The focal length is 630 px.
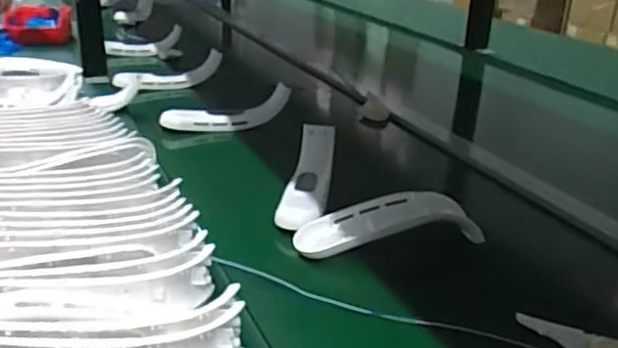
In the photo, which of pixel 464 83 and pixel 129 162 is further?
pixel 464 83

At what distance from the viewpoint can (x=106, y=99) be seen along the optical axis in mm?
1015

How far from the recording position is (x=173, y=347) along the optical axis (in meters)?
0.444

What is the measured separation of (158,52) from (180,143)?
1.713ft

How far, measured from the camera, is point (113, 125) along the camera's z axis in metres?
0.826

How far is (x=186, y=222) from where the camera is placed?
602 mm

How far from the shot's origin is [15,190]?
2.095ft

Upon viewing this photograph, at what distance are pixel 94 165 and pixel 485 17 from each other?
132.5 centimetres

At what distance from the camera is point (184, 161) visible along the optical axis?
3.222 ft

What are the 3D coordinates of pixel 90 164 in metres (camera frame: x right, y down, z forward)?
(-0.241, -0.010, 0.694)

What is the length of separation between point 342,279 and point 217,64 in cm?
70.3

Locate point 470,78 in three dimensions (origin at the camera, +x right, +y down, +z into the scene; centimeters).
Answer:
(39.7, -23.4, 154.3)

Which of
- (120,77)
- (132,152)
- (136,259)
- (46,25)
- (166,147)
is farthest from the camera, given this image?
(46,25)

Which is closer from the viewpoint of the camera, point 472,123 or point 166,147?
point 166,147

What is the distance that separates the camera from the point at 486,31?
1731 millimetres

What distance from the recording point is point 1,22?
1.499 metres

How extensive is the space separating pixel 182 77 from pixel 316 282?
672mm

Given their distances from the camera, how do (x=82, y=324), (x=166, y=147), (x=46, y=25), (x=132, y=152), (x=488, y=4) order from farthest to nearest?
(x=488, y=4) → (x=46, y=25) → (x=166, y=147) → (x=132, y=152) → (x=82, y=324)

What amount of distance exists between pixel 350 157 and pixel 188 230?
1.080 meters

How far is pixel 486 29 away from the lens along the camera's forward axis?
1726 millimetres

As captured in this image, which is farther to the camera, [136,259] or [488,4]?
[488,4]

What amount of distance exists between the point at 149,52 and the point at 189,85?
0.873 feet

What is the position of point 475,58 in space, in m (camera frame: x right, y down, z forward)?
(0.403, -0.280, 1.522)
